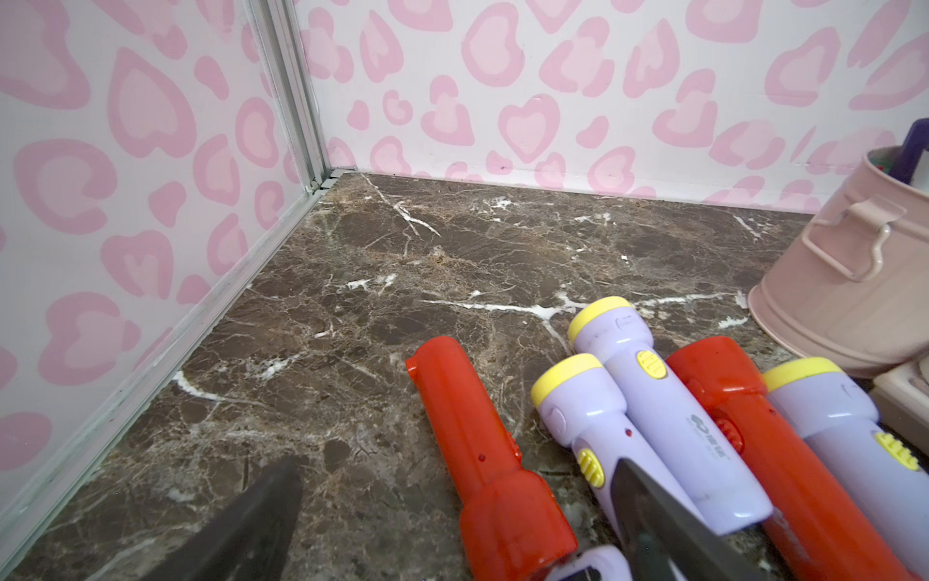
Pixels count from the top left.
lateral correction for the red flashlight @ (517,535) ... Right.
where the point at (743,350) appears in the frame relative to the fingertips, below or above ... Above.
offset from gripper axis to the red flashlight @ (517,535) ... Right by 0.025 m and down by 0.052 m.
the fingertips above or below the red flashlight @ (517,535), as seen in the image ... Above.
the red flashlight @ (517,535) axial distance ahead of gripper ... 0.011 m.
